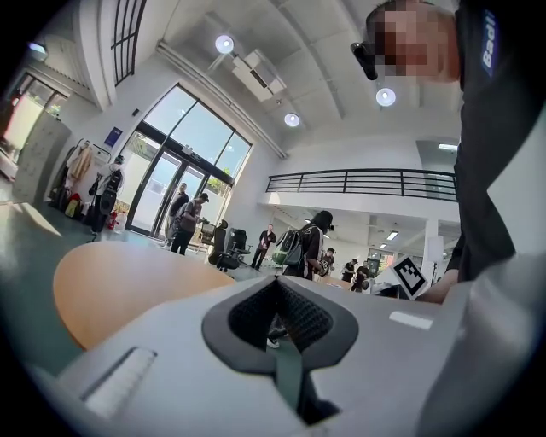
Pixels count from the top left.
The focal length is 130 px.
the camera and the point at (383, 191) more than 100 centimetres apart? yes
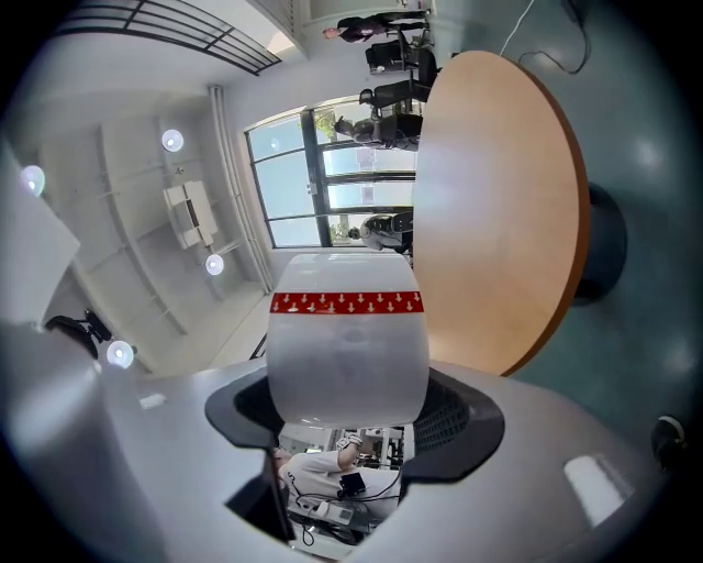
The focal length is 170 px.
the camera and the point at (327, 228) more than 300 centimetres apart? yes
